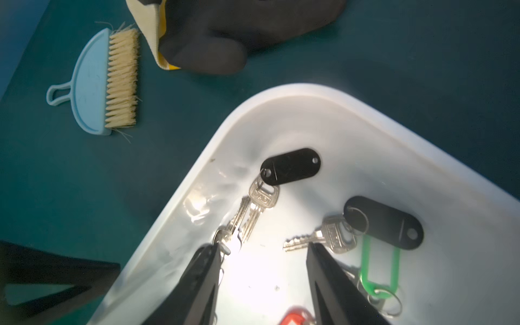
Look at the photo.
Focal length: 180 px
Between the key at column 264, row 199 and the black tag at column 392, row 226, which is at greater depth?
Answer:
The key
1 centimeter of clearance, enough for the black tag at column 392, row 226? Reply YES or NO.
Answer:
NO
